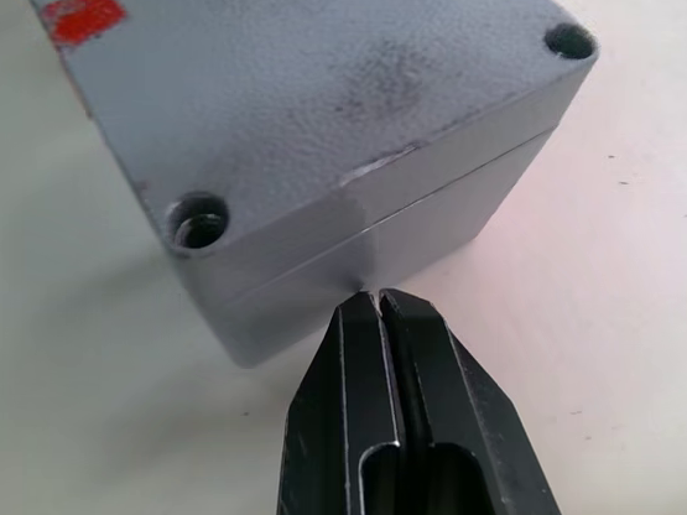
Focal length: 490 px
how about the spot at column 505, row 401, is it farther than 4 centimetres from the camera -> yep
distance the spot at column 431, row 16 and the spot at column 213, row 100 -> about 3.6 centimetres
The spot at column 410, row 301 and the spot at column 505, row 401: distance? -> about 2.5 centimetres
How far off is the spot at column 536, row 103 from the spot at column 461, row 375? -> about 4.3 centimetres
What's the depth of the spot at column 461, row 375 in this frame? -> about 6.7 centimetres
